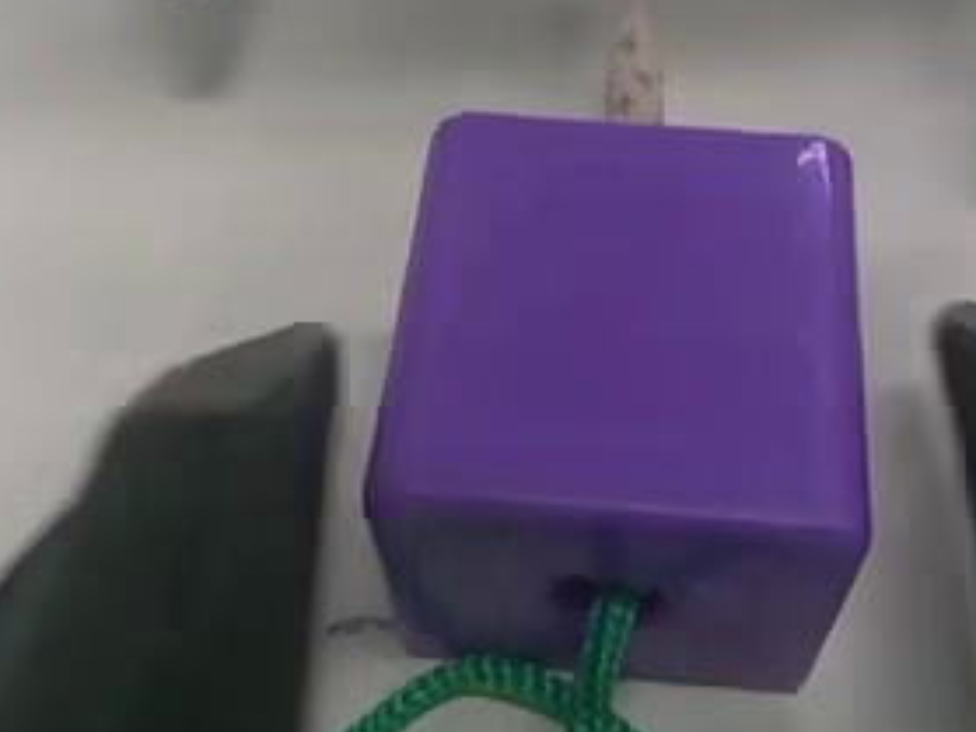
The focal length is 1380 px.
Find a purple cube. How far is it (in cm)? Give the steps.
Position in the image: (624, 394)
Opposite edges: (386, 382), (861, 418)
Span in pixels = √((861 - 386)² + (418 - 382)²) = 476 px
Real span ≈ 2.9 cm
Distance = focal length × real span / span in pixels = 1380 × 2.9 / 476 = 8.4 cm
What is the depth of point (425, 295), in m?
0.089
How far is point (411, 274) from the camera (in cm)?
9.1
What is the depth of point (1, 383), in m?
0.112
